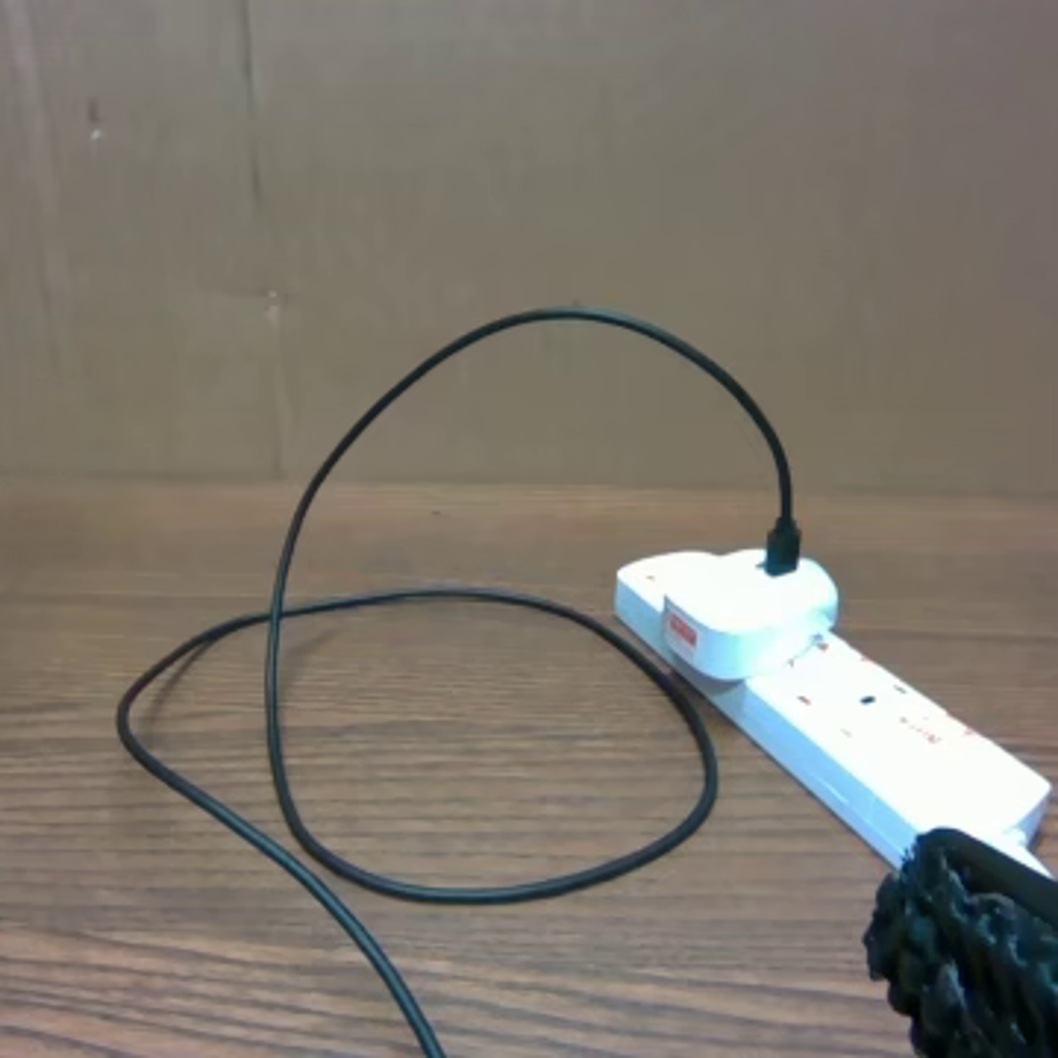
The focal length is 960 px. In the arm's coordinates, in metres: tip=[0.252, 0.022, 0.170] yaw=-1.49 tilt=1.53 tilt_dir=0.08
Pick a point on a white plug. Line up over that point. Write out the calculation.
White plug: pixel (733, 612)
Spot straight below the gripper: below the image
Error right in the image ≈ 0.112 m
Error up in the image ≈ 0.261 m
Image right, in the arm's axes = (cos(yaw), sin(yaw)) = (cos(-1.49), sin(-1.49)) = (0.081, -0.997)
Image up, in the arm's axes = (-sin(yaw), cos(yaw)) = (0.997, 0.081)
Move = error right × image right + error up × image up = 0.112 × (0.081, -0.997) + 0.261 × (0.997, 0.081) = (0.269, -0.091) m
New position = tip + move = (0.252, 0.022) + (0.269, -0.091) = (0.521, -0.069) m
Distance to move = √(0.269² + (-0.091)²) = 0.284 m
Lined up already (within 0.02 m)? 0.284 ≥ 0.02, so no
